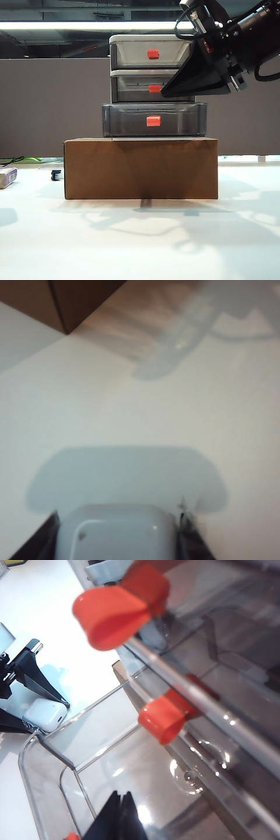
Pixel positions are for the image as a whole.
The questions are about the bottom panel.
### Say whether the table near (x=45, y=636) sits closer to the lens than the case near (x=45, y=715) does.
Nope.

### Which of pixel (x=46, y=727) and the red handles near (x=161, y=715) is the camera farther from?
Pixel (x=46, y=727).

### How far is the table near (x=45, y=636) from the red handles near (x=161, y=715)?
About 47 centimetres.

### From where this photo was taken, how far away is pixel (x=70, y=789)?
About 30 centimetres.

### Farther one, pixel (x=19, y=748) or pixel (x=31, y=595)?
Pixel (x=31, y=595).

